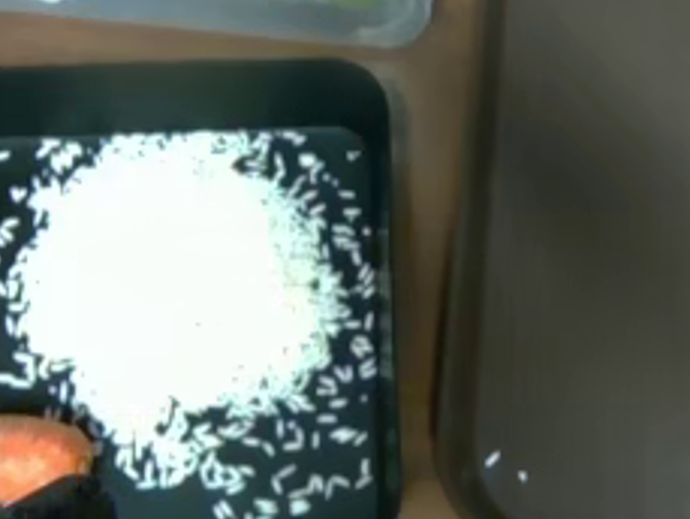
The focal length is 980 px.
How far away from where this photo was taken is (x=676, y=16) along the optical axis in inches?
16.50

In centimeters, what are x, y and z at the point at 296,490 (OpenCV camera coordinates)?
(-1.5, 8.1, 36.8)

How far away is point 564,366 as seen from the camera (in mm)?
371

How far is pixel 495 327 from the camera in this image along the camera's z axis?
380mm

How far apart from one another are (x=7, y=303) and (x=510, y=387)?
19.1 cm

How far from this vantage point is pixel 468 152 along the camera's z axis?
15.95 inches

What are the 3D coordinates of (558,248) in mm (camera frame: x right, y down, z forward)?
(86, -4, 388)

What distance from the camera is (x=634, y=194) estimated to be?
39.2 centimetres

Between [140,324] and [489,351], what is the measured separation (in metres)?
0.131

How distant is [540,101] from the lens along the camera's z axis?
1.349ft

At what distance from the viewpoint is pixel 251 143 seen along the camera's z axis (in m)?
0.416

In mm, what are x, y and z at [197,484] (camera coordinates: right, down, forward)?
(-49, 78, 373)

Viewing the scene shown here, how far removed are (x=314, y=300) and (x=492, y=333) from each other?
0.069m

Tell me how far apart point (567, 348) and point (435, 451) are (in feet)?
0.207

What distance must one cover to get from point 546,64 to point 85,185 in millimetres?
194

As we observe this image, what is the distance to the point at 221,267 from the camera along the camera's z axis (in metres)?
0.400

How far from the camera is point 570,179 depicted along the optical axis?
1.304 feet

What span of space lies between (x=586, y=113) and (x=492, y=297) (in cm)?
9.2
